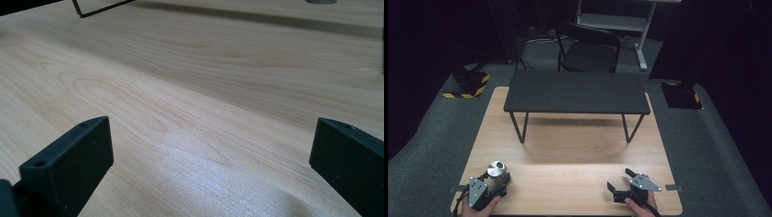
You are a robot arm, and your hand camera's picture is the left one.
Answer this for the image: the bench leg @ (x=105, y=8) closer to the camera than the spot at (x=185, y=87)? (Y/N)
N
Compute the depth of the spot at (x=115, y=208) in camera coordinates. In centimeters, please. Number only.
15.0
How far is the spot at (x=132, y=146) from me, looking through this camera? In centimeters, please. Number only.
19.4
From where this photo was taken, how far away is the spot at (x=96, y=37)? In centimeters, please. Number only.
42.0
